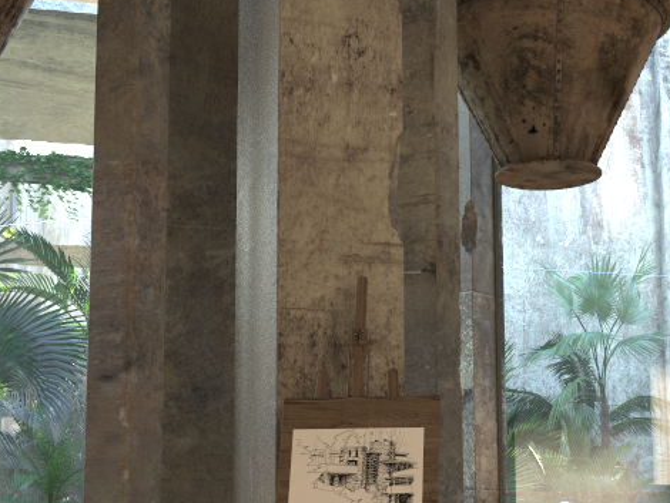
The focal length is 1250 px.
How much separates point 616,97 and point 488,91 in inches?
38.3

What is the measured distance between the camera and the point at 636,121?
2177 inches

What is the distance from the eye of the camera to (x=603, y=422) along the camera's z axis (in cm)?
4948

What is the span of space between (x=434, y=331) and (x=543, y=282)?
45969 mm

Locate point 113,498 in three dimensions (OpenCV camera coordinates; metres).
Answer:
(-1.23, 1.37, 6.91)

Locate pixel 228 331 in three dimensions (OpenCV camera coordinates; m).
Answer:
(-0.80, 0.61, 9.51)

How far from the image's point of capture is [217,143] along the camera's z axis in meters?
9.65

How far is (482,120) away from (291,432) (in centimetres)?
485

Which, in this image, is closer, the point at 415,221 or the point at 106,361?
the point at 106,361

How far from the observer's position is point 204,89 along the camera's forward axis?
9716 mm

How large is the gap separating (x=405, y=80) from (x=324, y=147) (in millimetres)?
2070

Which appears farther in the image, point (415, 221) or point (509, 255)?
point (509, 255)

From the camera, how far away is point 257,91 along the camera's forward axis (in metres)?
6.61

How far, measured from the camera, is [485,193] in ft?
40.8

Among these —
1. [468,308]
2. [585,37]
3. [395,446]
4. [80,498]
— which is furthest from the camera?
[80,498]

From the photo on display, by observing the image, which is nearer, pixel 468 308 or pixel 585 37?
pixel 585 37

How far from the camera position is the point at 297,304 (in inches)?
231

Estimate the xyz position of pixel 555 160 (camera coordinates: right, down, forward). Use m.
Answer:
(1.64, -0.67, 9.36)

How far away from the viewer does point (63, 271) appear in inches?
1824

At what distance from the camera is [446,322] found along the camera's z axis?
7.63 m

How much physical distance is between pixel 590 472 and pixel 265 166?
4326 cm

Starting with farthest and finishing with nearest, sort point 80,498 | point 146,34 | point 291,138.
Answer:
point 80,498
point 146,34
point 291,138

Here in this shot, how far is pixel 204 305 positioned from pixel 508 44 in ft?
9.75
